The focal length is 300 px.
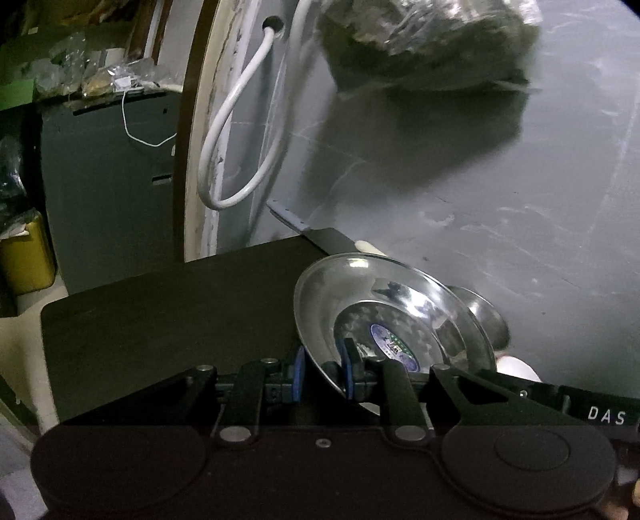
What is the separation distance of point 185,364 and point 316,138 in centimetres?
44.2

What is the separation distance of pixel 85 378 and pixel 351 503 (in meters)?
0.27

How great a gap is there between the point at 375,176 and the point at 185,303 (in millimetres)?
336

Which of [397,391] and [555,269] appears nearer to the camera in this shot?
[397,391]

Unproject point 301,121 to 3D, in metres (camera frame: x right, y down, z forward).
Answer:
(-0.042, -0.298, 0.521)

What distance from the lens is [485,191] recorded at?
13.47 inches

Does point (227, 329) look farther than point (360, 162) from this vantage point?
No

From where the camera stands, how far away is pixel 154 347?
24.7 centimetres

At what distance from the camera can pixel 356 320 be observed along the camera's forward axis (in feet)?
0.68

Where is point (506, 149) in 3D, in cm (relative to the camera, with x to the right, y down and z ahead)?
(23.4, -16.1, 30.4)

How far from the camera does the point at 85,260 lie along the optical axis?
78.1cm

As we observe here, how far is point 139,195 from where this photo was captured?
2.656ft

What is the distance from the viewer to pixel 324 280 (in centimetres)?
20.6

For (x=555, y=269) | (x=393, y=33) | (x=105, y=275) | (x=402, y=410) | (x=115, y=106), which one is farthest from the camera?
(x=105, y=275)

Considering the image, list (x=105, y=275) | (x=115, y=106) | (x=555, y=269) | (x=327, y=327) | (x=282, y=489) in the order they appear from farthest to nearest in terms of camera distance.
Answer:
1. (x=105, y=275)
2. (x=115, y=106)
3. (x=555, y=269)
4. (x=327, y=327)
5. (x=282, y=489)

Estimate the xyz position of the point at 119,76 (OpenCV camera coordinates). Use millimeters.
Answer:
(-678, -667, 651)

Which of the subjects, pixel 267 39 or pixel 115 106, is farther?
pixel 115 106

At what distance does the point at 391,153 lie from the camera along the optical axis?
0.42m

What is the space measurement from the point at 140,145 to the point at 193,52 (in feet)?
1.25

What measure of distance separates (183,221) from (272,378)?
2.171 feet

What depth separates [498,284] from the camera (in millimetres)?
362

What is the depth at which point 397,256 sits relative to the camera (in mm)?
465

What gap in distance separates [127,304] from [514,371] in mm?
455
